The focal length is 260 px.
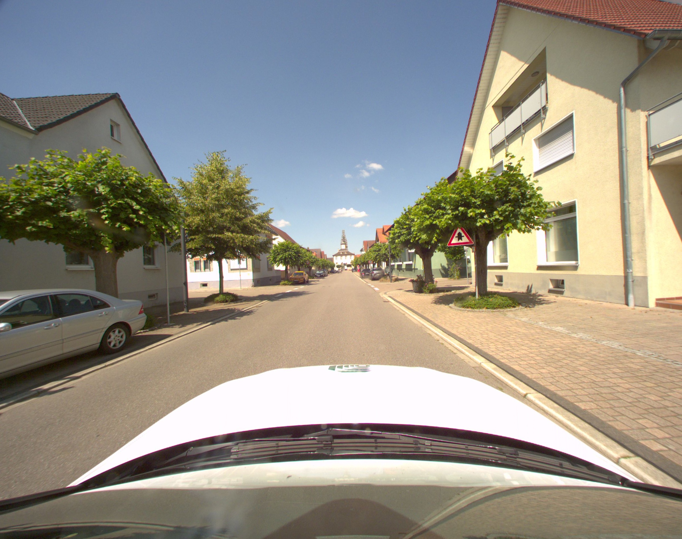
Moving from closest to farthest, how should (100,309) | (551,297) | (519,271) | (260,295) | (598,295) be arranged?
1. (100,309)
2. (598,295)
3. (551,297)
4. (519,271)
5. (260,295)

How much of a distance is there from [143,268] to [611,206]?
18.5 m

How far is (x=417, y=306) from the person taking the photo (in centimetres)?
991

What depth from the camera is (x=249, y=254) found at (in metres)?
15.0

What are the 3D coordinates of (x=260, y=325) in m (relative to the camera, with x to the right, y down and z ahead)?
(-2.50, 1.66, 7.50)

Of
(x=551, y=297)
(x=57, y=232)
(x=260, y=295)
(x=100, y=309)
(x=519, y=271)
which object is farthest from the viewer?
(x=260, y=295)

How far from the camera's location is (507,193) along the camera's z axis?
7056 millimetres

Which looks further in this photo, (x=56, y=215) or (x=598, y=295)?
(x=598, y=295)

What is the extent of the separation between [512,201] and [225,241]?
42.0 ft

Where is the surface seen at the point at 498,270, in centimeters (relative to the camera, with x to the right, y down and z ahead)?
(779, 10, 1300)

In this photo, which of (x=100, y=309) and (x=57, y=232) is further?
(x=57, y=232)

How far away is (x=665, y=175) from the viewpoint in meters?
6.59

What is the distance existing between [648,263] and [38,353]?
13.1m

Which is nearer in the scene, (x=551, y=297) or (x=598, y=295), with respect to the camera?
(x=598, y=295)

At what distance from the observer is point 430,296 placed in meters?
12.6

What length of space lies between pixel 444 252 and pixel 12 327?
1126 inches

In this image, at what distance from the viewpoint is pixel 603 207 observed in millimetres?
7580

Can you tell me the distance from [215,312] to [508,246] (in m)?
13.6

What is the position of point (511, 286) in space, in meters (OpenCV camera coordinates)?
(7.79, 0.86, 11.99)

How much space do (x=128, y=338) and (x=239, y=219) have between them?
9492 millimetres

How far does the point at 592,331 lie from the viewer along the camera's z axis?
5.16 m

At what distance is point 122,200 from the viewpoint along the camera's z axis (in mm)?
6886

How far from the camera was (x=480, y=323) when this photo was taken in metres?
6.54
